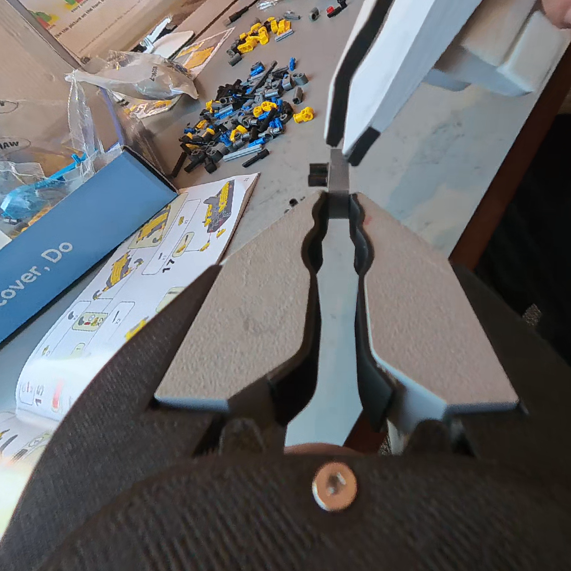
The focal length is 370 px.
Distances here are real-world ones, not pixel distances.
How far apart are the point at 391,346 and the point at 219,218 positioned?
217 mm

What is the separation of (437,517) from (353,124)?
0.107m

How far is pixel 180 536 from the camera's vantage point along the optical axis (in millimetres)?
53

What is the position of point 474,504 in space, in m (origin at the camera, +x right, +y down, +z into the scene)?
(0.025, 0.028, 0.050)

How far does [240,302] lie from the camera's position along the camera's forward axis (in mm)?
88

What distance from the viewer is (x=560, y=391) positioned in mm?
62

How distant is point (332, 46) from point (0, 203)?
299 mm

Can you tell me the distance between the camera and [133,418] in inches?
2.77

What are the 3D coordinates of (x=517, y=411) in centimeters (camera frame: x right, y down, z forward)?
(4.0, 2.1, 6.2)

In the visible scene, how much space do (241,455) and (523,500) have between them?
0.130 ft

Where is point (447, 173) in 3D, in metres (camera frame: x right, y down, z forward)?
(0.087, -0.060, 0.177)

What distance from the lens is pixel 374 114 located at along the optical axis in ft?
0.356

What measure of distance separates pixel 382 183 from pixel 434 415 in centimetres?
16.2

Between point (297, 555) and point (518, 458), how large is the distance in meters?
0.035

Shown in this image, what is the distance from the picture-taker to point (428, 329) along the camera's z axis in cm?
7.6

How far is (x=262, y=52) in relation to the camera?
40.5 cm

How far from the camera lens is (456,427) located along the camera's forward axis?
0.202 feet

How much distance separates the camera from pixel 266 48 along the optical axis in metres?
0.403
